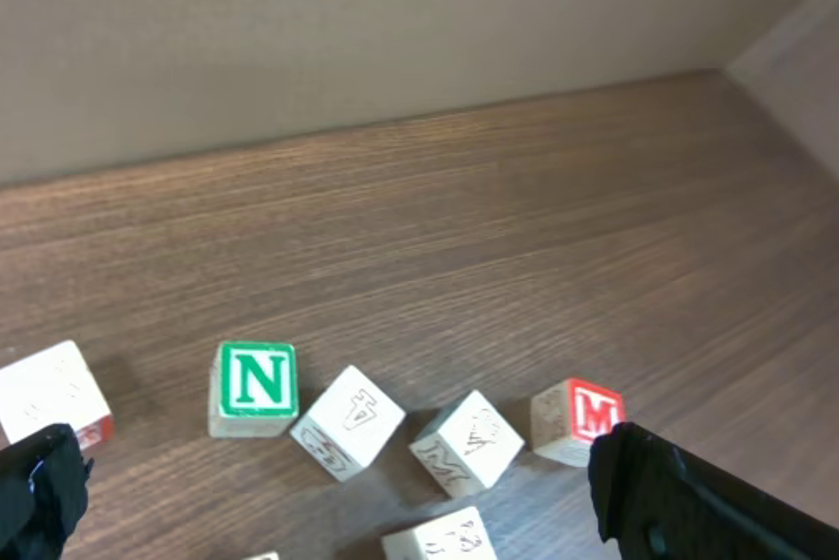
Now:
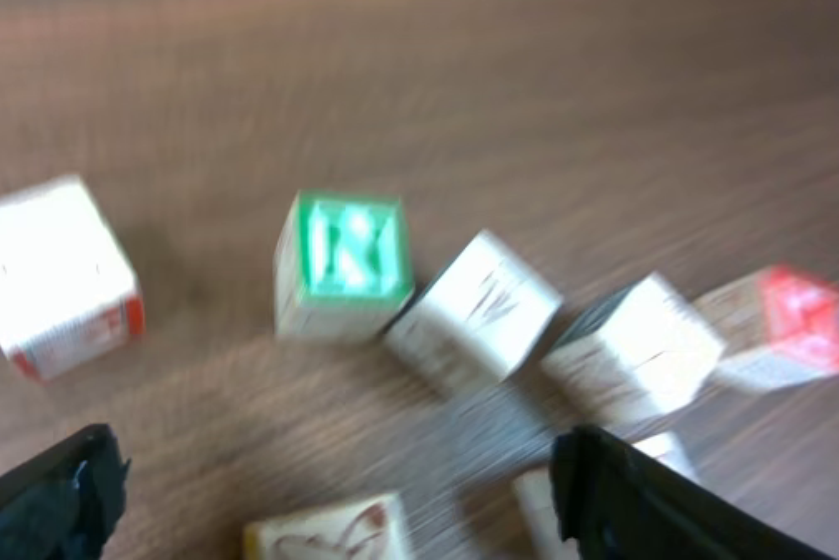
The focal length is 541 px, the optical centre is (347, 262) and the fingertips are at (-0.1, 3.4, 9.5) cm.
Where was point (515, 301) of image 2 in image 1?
[375, 413]
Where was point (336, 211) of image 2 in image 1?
[247, 354]
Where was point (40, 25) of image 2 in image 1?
[41, 199]
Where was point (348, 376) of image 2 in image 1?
[259, 466]
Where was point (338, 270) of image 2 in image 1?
[248, 394]
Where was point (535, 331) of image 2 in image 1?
[388, 435]
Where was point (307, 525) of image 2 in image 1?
out of view
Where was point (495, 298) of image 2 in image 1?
[360, 411]
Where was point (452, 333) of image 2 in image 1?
[327, 437]
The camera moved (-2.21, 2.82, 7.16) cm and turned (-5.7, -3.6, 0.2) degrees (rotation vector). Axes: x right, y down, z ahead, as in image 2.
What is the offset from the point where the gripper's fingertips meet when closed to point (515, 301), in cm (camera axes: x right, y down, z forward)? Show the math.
Same point in image 1: (375, 413)
Lens distortion: small
With the camera's turn undone = (375, 413) rotated by (5.7, 3.6, -0.2) degrees = (409, 357)
Shift in x = 409 - 515 = -106 px
Pixels from centre = 409 - 347 = 62 px
Depth = (focal length * move right - pixels from centre * move ahead) / shift = (541 * (-2.21) - 62 * 7.16) / (-106) = (-1195.61 - 443.92) / (-106) = -1639.53 / (-106) = 15.5 cm
Right of the camera = (x - centre x) * depth / focal length = (515 - 347) * 15.5 / 541 = 4.8 cm
Down from the camera = (y - centre y) * depth / focal length = (301 - 262) * 15.5 / 541 = 1.1 cm
From the fingertips = (right, down, depth) - fingertips = (4.8, 1.1, 15.5) - (-0.1, 3.4, 9.5) = (4.9, -2.3, 6.0) cm
Would the fingertips close on that exact spot? no
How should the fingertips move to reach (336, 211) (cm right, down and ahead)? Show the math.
Same point in image 1: (247, 354)
Lens distortion: small
With the camera's turn undone = (247, 354) rotated by (5.7, 3.6, -0.2) degrees = (283, 299)
Shift in y = 299 - 211 = 88 px
Pixels from centre = 299 - 262 = 37 px
Depth = (focal length * move down - pixels from centre * move ahead) / shift = (541 * 2.82 - 37 * 7.16) / 88 = (1525.62 - 264.92) / 88 = 1260.7 / 88 = 14.3 cm
Right of the camera = (x - centre x) * depth / focal length = (336 - 347) * 14.3 / 541 = -0.3 cm
Down from the camera = (y - centre y) * depth / focal length = (211 - 262) * 14.3 / 541 = -1.3 cm
From the fingertips = (right, down, depth) - fingertips = (-0.3, -1.3, 14.3) - (-0.1, 3.4, 9.5) = (-0.2, -4.7, 4.8) cm
Would the fingertips close on that exact spot? no
